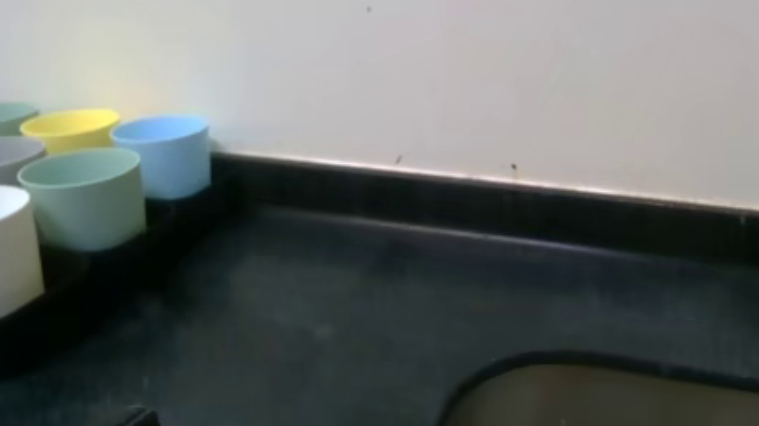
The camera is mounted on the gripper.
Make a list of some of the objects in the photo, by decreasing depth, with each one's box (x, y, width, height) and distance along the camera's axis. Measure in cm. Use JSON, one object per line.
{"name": "yellow cup", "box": [21, 108, 99, 47], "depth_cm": 54.3}
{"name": "blue cup", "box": [110, 116, 101, 84], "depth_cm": 48.6}
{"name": "green cup", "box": [19, 148, 127, 104], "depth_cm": 40.4}

